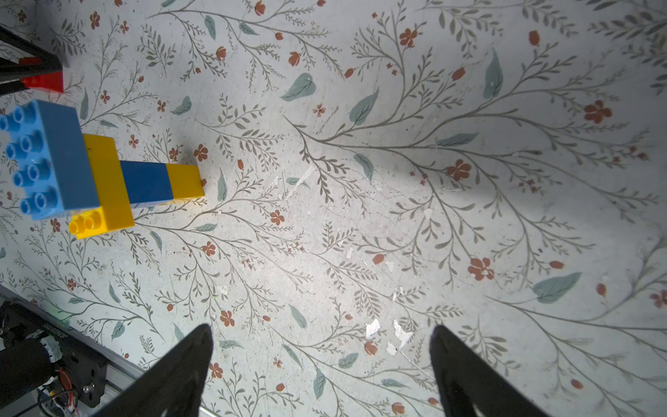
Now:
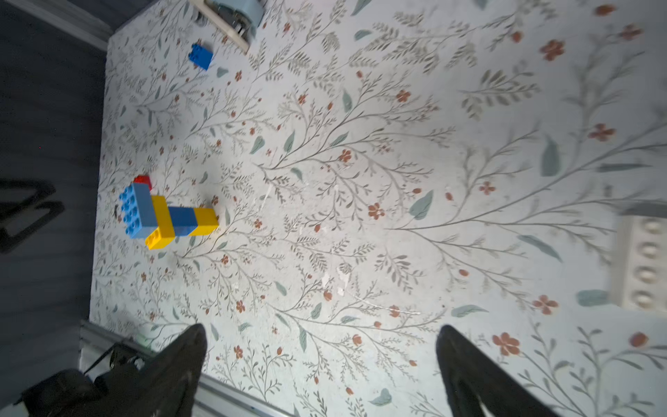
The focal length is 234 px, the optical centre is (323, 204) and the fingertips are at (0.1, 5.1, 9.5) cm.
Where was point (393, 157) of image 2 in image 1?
[540, 203]
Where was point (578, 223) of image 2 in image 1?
out of view
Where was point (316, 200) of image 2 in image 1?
[388, 220]
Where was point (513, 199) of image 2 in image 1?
out of view
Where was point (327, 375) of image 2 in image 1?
out of view
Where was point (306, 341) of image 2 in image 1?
[323, 389]
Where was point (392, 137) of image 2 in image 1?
[550, 171]
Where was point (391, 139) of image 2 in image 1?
[547, 175]
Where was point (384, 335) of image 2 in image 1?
[438, 414]
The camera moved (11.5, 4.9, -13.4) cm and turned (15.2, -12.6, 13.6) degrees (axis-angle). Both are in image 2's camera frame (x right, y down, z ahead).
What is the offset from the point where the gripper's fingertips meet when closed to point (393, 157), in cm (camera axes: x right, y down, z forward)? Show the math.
Match in image 1: (540, 203)
Lens distortion: small
With the camera's turn undone = (540, 203) rotated by (-15.2, 12.6, -13.6) degrees = (663, 200)
Shift in x = 663 - 393 = 270 px
Pixels from centre = 663 - 323 = 340 px
Depth = (focal length * move right - pixels from centre * move ahead) / shift = (234 * 11.5 - 340 * (-13.4)) / 270 = (2691 - (-4556)) / 270 = 7247 / 270 = 26.8 cm
Right of the camera: about 8.1 cm
Down from the camera: about -5.1 cm
From the fingertips = (right, down, depth) - fingertips = (8.1, -5.1, 26.8) - (0.1, 5.1, 9.5) = (8.0, -10.2, 17.3) cm
Is that point where the fingertips would close? no
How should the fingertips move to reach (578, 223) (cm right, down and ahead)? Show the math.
Match in image 1: out of view, so can't triangulate
Depth: about 19.5 cm
Right of the camera: about 21.4 cm
Down from the camera: about 1.5 cm
From the fingertips = (right, down, depth) - fingertips = (21.4, 1.5, 19.5) - (0.1, 5.1, 9.5) = (21.3, -3.6, 10.0) cm
Is that point where the fingertips would close? no
